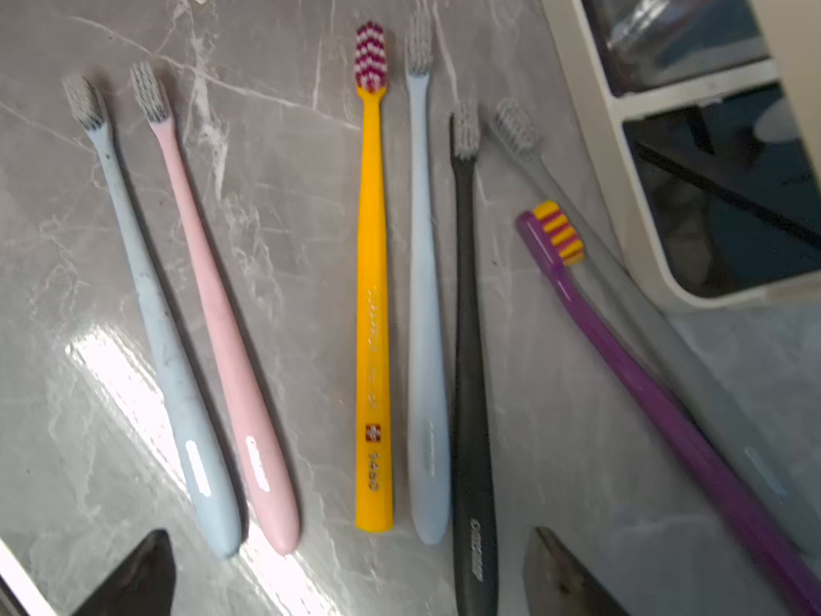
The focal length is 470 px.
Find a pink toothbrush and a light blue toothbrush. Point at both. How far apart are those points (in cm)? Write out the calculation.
Pink toothbrush: at (253, 431), depth ≈ 17.6 cm
Light blue toothbrush: at (192, 428), depth ≈ 17.8 cm
Gap across the image ≈ 2.3 cm
Depth gap = 17.8 - 17.6 = 0.2 cm
Total distance = √(gap across the image² + depth gap²) = √(2.3² + 0.2²) = 2.3 cm
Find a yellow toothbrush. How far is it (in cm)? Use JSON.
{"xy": [371, 52], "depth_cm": 18.1}
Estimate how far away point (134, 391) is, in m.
0.187
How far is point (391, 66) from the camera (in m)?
0.198
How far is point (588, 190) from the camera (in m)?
0.188
